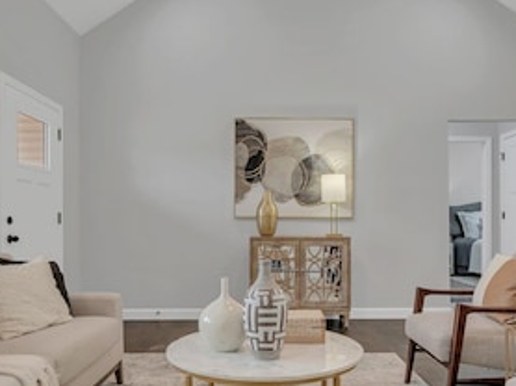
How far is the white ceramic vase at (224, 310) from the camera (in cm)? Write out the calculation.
Edges: (221, 277), (225, 352)
True size ≈ 30.8 cm
Size in pixels = √((225 - 221)² + (352 - 277)²) = 75 px
Focal length ≈ 540 px
Distance from the camera = focal length · true size / size in pixels = 540 · 30.8 / 75 = 221.8 cm
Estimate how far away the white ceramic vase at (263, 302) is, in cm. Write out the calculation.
Edges: (265, 258), (265, 359)
True size ≈ 39.3 cm
Size in pixels = 359 - 258 = 101 px
Distance from the camera = focal length · true size / size in pixels = 540 · 39.3 / 101 = 210.1 cm
